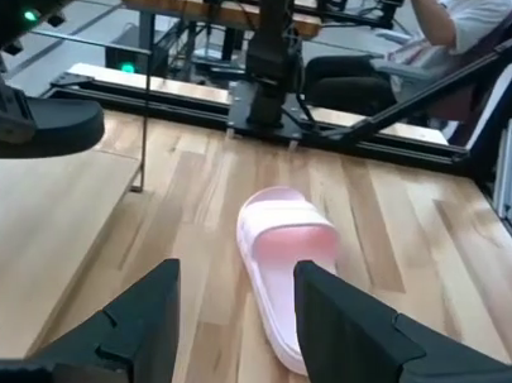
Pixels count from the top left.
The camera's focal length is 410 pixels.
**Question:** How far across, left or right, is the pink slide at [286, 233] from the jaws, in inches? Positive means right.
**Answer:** 3.1

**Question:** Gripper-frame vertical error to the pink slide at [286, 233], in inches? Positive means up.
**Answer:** -5.0

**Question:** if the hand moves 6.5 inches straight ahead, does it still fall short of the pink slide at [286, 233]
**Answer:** Yes.

